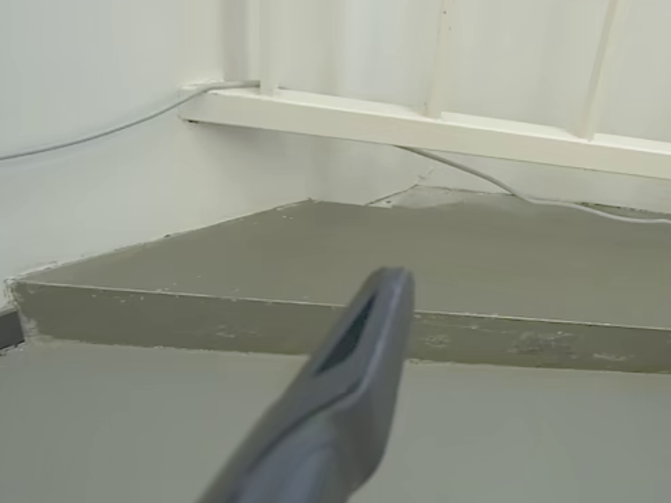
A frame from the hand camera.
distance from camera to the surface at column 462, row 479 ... 0.664m
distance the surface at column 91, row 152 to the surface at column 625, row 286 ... 0.650m
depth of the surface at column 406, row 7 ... 0.923m
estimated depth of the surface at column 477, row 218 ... 0.983m
